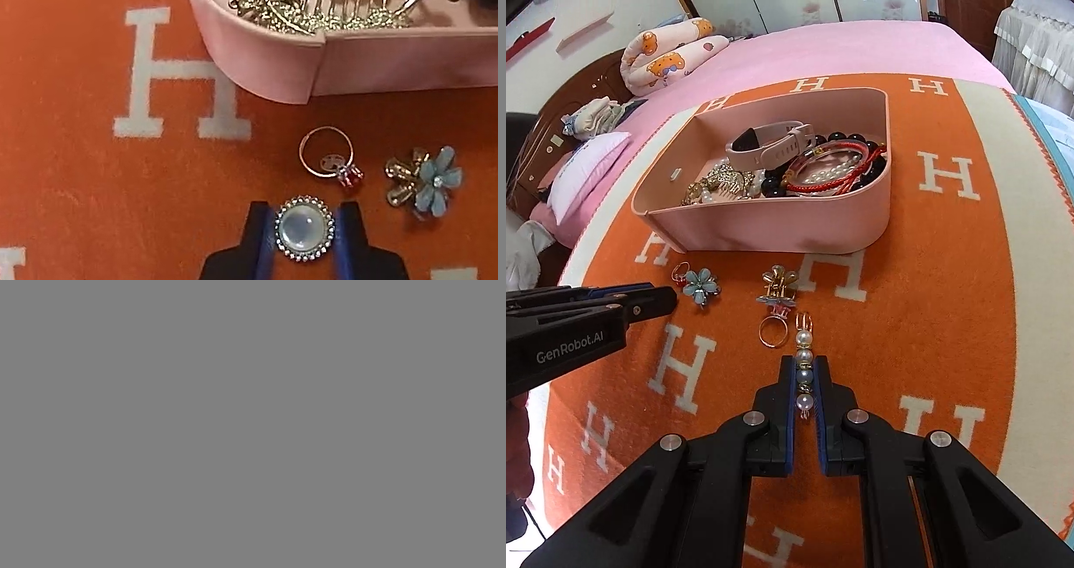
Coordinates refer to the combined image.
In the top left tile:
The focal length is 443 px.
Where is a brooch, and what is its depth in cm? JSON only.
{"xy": [303, 227], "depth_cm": 12.7}
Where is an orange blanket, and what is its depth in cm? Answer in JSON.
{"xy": [32, 75], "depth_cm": 13.6}
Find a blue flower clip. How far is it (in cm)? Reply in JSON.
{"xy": [426, 179], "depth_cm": 12.1}
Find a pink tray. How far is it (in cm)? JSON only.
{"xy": [426, 68], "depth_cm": 12.2}
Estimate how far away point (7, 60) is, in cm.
13.7
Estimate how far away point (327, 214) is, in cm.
12.9
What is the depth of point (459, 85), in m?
0.14
